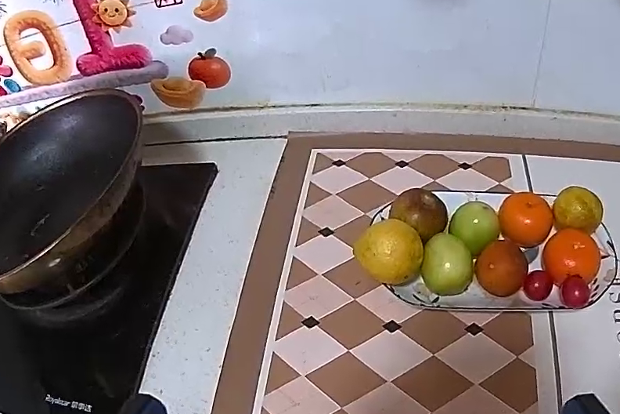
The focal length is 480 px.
Q: If you tore the picture into two strips with a vertical tear separating the dark red-brown fruit at x=417, y=212 from the black wok, which strip would the dark red-brown fruit at x=417, y=212 be on, the right or left strip?
A: right
Q: Seen through the front of a slide of this image, which side holds the white oval plate at x=608, y=276, left or right?
A: right
Q: If a curtain were drawn across the photo starting from the right edge, would the black wok be hidden before the centre is?
A: no
Q: Which side edge, right or left, would the white oval plate at x=608, y=276 leave the frame through if it took the shortest horizontal path out?
A: right
